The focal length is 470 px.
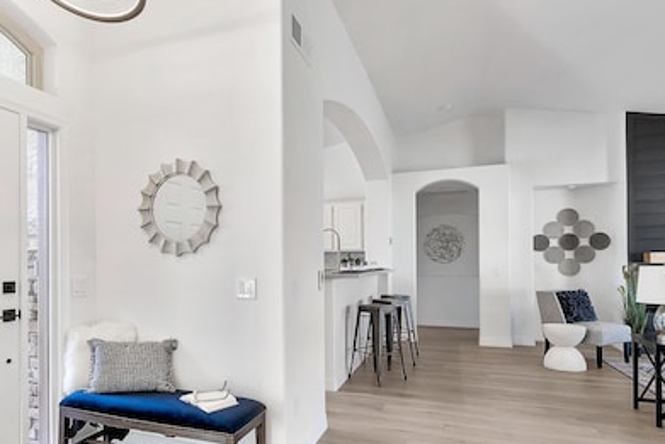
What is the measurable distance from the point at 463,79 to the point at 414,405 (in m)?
3.93

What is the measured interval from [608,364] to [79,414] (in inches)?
227

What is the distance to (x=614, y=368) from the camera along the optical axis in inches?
223

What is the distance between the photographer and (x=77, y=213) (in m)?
2.97

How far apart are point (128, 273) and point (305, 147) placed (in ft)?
4.80

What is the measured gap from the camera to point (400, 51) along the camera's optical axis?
5054mm

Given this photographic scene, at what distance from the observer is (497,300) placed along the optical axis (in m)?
7.03

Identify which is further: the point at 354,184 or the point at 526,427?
the point at 354,184

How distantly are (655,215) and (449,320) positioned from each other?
11.4ft

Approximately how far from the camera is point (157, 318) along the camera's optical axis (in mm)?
2923

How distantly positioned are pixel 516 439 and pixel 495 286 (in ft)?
12.7

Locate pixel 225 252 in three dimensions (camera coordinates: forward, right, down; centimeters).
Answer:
(281, -67, 19)

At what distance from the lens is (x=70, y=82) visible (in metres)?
3.00

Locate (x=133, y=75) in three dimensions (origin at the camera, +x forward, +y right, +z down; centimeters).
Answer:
(310, -135, -98)

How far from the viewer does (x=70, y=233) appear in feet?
9.50

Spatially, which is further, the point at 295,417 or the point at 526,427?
the point at 526,427

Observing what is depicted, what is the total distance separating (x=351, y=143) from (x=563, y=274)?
3.90 m

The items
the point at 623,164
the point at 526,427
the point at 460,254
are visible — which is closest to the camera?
the point at 526,427

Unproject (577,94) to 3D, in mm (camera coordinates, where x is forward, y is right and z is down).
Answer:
(6435, 3005, -1559)

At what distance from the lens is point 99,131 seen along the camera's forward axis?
124 inches

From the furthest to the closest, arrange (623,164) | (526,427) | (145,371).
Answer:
(623,164) → (526,427) → (145,371)

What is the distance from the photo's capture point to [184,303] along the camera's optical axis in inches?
113

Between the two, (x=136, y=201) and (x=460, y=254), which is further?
(x=460, y=254)
